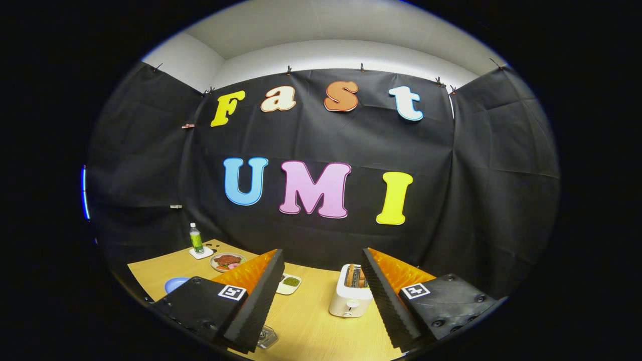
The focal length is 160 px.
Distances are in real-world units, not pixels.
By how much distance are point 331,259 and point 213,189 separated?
895 millimetres

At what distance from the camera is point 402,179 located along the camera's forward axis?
0.741 m

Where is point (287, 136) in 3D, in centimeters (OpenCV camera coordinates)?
(-20.4, -31.3, 82.6)

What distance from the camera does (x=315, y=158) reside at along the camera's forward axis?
80.6 centimetres

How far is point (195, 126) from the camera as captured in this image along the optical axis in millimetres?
948

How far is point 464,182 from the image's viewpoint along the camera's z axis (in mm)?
630

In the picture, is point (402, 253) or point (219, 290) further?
point (402, 253)

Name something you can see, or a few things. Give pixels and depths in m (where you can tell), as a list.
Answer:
- plate (227, 261): 0.631 m
- white toaster (349, 296): 0.312 m
- table (311, 321)

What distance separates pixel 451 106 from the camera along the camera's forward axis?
65.8 cm

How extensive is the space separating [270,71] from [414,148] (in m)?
1.155

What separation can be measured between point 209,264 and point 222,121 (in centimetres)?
103.2

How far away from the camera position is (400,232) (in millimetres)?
750

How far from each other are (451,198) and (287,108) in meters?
1.071

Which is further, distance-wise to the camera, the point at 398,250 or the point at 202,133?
the point at 202,133

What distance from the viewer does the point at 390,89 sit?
2.369ft

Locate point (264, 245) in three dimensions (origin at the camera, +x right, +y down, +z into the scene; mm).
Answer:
(-360, 398, 866)

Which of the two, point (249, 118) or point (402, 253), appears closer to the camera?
point (402, 253)

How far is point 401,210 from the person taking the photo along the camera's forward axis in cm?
74.8
